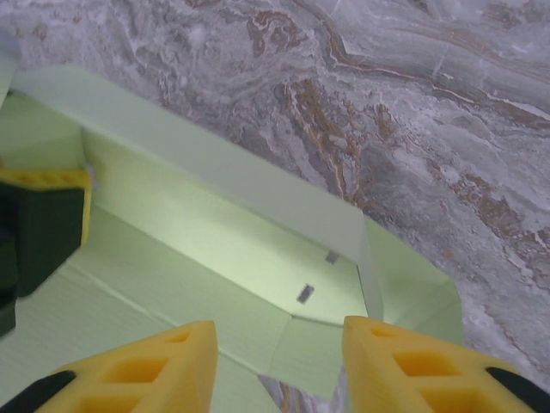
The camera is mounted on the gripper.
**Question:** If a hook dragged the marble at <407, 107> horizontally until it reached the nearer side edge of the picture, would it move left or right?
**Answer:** right

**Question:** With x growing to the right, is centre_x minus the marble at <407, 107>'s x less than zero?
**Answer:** yes

